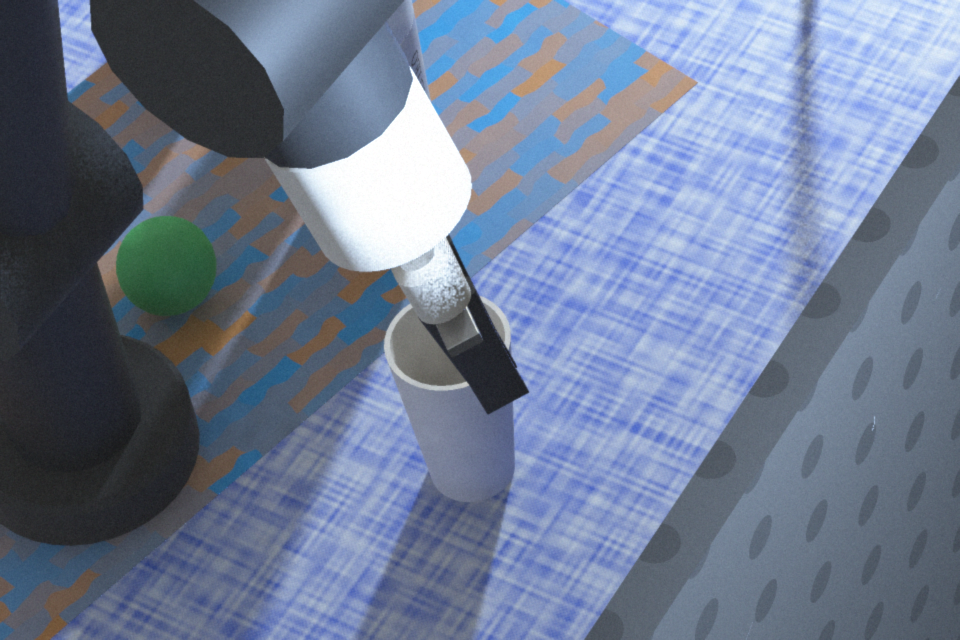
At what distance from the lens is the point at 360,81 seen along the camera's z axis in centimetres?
135.0

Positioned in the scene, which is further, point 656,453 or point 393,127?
point 656,453

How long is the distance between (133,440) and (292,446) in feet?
0.293

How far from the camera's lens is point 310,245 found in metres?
1.916

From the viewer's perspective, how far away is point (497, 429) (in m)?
1.742

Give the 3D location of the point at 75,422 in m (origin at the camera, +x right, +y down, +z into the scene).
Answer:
(-0.214, 0.054, 1.757)

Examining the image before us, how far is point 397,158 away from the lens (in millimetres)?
1379

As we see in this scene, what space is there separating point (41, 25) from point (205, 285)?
1.212 ft

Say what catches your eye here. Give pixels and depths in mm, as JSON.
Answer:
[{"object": "ball", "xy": [166, 266], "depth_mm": 1852}]

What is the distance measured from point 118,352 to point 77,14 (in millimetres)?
370

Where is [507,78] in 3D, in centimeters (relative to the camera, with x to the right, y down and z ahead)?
(1.6, -14.4, 198.1)

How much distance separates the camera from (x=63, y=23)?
6.744 ft

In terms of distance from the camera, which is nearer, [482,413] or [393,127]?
[393,127]

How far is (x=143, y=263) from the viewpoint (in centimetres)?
185.4

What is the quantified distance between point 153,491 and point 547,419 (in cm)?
21.7

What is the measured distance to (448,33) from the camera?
2011 mm

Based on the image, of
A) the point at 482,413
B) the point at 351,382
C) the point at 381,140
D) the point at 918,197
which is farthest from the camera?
the point at 351,382

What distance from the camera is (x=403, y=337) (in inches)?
68.41
